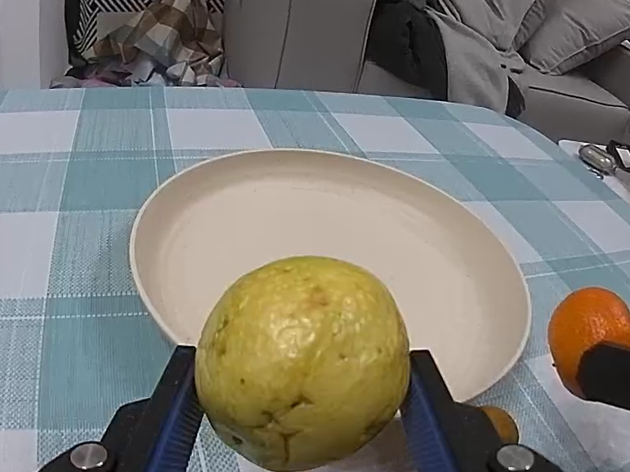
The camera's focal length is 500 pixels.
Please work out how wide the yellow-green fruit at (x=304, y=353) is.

That'd be about 4.6 centimeters.

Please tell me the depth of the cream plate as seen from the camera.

The depth is 28.2 centimeters.

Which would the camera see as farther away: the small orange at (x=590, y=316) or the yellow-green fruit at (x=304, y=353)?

Looks like the small orange.

